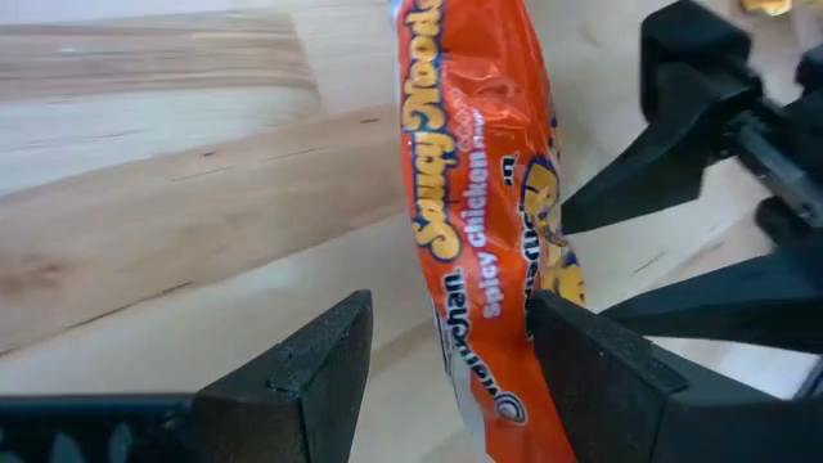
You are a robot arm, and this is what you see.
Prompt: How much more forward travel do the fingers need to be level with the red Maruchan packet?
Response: 1.3 centimeters

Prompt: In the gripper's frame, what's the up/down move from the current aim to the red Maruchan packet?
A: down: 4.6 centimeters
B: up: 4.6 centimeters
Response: B

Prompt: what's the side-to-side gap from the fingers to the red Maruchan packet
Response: Right: 0.6 centimeters

